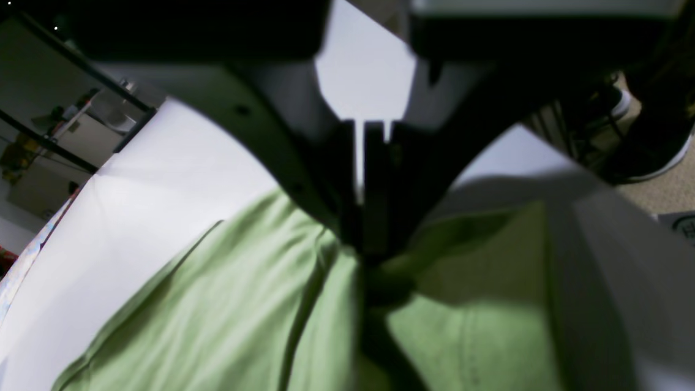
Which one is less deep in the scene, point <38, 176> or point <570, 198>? Point <570, 198> is closer to the camera.
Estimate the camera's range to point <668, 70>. Roughly 57.1 cm.
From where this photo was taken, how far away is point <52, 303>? Looks like 38.8 cm.
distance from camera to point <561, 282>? Approximately 7.6 cm.
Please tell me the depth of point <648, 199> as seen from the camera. Point <648, 199> sits about 67.8 cm away.
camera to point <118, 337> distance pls 20.3 cm, roughly.
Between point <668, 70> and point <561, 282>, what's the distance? Estimated: 76.7 cm.
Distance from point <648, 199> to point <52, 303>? roughly 103.0 cm
